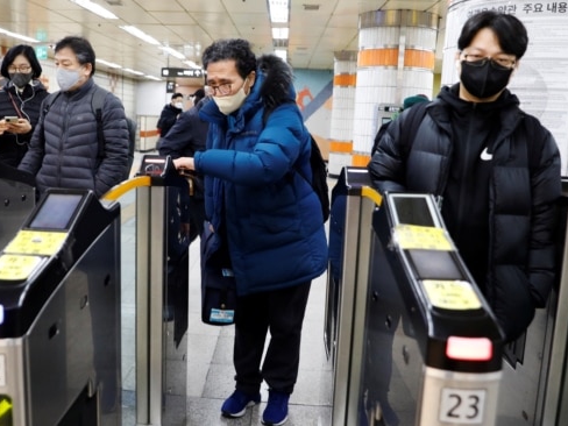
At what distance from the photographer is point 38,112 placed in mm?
3281

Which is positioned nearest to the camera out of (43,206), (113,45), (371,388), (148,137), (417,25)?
(43,206)

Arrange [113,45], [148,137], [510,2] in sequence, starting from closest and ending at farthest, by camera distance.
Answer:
1. [510,2]
2. [113,45]
3. [148,137]

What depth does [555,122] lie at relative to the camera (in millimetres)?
3016

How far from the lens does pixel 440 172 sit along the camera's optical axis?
1723 mm

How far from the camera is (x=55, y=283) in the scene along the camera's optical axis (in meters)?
1.30

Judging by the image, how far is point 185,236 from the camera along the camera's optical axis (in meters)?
2.38

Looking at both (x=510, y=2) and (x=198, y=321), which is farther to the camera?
(x=198, y=321)

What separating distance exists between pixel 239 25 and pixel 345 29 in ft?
6.08

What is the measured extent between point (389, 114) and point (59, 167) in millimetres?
6545

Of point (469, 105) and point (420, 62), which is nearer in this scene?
point (469, 105)

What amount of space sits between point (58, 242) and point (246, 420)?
4.62ft

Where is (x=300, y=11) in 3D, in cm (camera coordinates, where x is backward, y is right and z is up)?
(-923, 25, 301)

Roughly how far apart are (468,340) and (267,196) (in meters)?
1.18

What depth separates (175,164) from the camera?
212cm

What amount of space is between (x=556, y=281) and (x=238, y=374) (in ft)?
4.05

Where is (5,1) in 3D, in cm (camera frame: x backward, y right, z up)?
(-898, -411, 312)

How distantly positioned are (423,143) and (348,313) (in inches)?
24.3

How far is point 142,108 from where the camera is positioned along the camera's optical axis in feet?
94.8

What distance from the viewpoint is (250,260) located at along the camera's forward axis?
2.17 metres

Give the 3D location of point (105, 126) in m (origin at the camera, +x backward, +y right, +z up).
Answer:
(-2.80, -0.82, 0.40)

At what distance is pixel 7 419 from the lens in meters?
1.20
